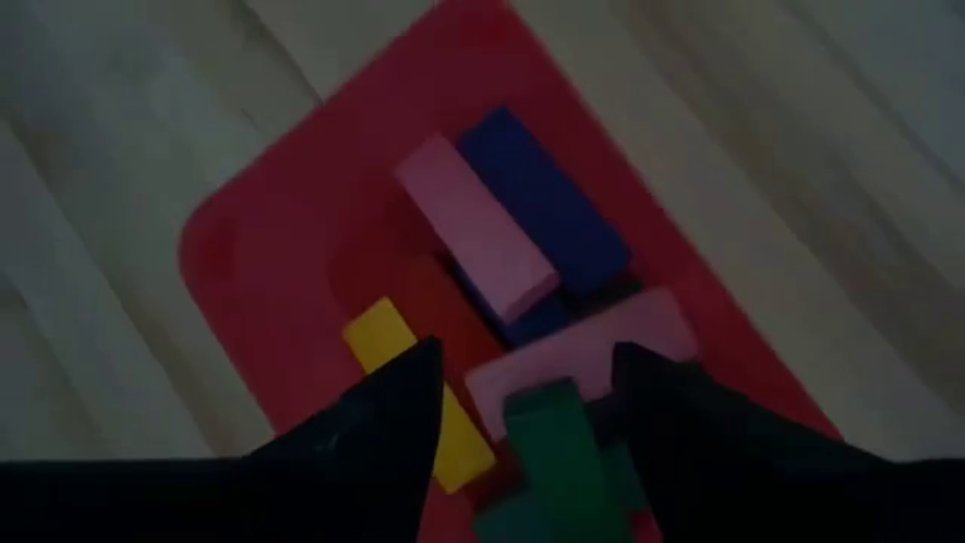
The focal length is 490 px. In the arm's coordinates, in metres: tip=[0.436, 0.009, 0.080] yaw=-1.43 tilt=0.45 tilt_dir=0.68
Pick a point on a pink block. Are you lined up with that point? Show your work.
Pink block: at (581, 362)
Going straight down, the gripper lands at: (558, 333)
Offset right in the picture ≈ 0.008 m
Offset up in the picture ≈ -0.009 m
Picture right, in the arm's axes = (cos(yaw), sin(yaw)) = (cos(-1.43), sin(-1.43)) = (0.140, -0.990)
Picture up, in the arm's axes = (-sin(yaw), cos(yaw)) = (0.990, 0.140)
Move = offset right × picture right + offset up × picture up = 0.008 × (0.140, -0.990) + (-0.009) × (0.990, 0.140) = (-0.008, -0.009) m
New position = tip + move = (0.436, 0.009) + (-0.008, -0.009) = (0.428, 0.000) m
Length of the move = √((-0.008)² + (-0.009)²) = 0.012 m
Lined up (within 0.02 m)? 0.012 < 0.02, so yes
